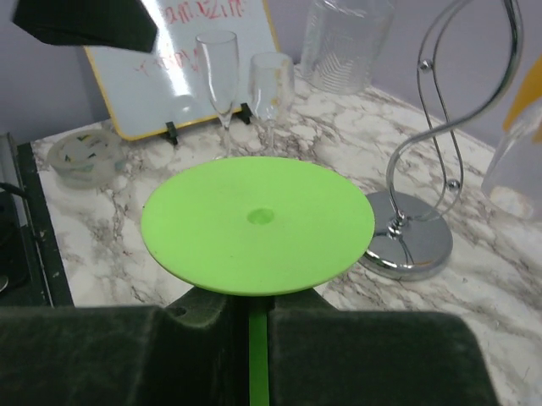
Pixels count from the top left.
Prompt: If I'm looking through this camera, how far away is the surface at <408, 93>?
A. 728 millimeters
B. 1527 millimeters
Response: A

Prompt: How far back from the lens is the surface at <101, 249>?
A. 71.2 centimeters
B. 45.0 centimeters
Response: B

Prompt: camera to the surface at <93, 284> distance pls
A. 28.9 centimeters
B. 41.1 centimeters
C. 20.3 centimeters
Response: B

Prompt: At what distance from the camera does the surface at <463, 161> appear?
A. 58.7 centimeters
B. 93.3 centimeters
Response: A

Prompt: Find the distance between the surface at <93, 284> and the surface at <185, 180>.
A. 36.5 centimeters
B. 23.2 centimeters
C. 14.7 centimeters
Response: A

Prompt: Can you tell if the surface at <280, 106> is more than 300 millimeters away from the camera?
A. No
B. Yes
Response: B

